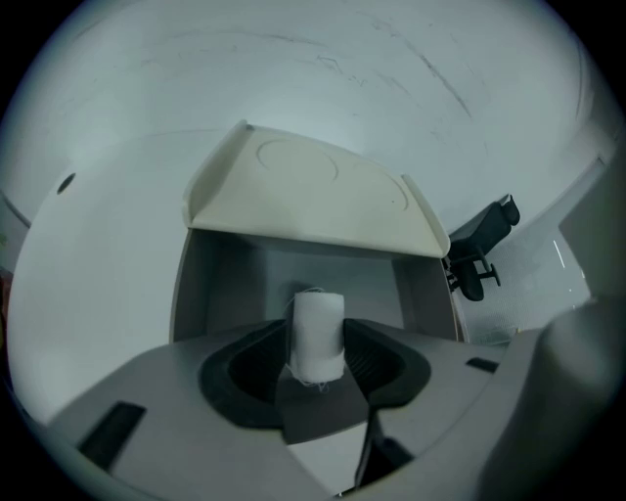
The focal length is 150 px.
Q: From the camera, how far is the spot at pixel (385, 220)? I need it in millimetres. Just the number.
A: 120
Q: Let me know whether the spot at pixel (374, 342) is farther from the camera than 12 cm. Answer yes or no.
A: no
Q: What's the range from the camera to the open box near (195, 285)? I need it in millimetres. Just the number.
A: 76
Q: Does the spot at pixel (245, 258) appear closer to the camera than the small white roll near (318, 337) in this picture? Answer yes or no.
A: no
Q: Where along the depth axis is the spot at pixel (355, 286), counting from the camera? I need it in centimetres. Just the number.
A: 15.2
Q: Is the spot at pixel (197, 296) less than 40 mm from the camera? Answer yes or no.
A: no
